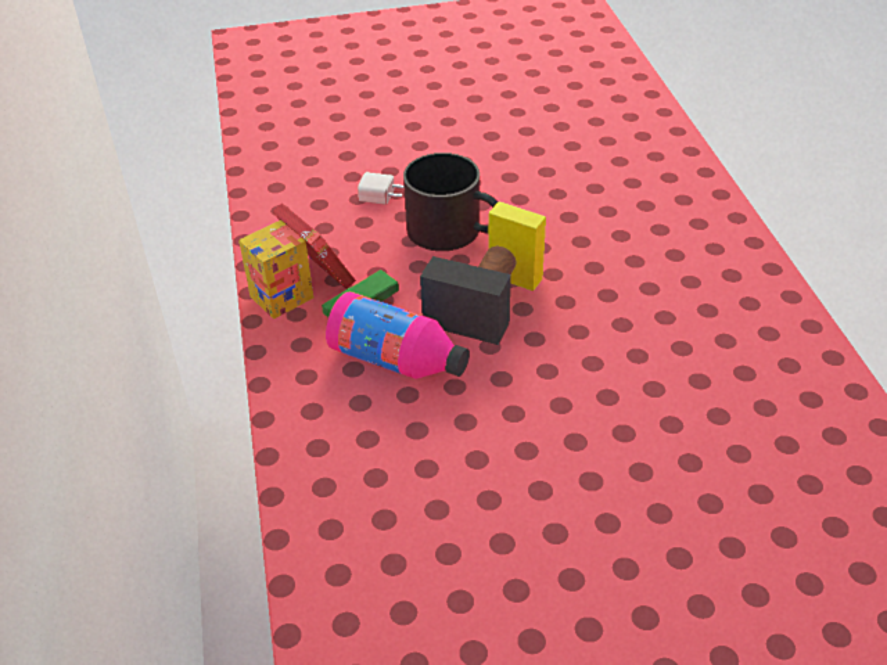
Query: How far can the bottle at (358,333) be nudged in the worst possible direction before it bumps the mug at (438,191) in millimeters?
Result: 146 mm
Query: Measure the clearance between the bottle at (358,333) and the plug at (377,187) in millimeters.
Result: 215 mm
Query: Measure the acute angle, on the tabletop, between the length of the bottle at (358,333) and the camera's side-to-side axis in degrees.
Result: 27 degrees
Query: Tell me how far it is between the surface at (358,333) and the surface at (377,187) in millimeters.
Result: 290 mm
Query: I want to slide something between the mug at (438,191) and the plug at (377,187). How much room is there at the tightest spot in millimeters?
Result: 26 mm
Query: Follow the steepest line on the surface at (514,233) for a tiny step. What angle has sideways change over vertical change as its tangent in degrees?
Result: 0 degrees
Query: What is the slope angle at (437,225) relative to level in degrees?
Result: 90 degrees
